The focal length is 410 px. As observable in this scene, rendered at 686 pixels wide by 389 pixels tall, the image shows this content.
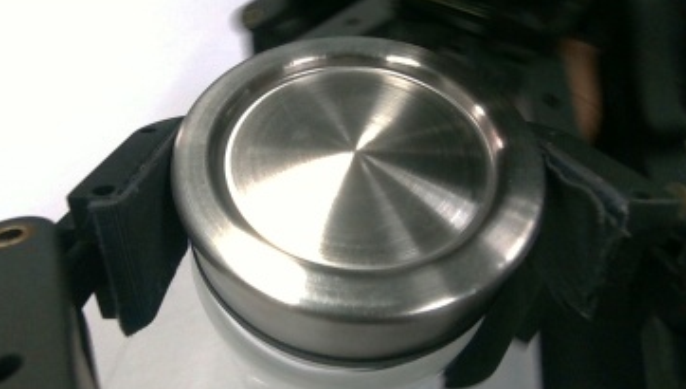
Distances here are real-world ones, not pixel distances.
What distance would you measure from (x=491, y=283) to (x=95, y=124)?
29.1 cm

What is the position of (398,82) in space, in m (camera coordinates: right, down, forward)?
(0.013, -0.026, 0.095)

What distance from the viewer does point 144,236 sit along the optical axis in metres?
0.08

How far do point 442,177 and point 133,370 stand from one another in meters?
0.18

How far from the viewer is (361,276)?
7.0 centimetres

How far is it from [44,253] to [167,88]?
268 mm

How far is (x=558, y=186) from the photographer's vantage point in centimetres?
8.5

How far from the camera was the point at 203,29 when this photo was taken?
0.34m

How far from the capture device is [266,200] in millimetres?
78

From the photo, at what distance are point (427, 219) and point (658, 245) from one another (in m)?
0.04

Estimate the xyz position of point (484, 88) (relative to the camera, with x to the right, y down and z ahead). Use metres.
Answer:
(0.032, -0.024, 0.093)

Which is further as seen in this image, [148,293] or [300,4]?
[300,4]

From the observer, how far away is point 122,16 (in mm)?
345

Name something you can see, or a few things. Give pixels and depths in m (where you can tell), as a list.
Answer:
- white bottle (328, 374)
- brushed steel lid (357, 177): 0.082 m

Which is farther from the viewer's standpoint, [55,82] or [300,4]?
[55,82]

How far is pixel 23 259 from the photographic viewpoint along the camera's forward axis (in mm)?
59

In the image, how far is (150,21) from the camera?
34.3 centimetres

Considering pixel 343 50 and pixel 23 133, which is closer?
pixel 343 50
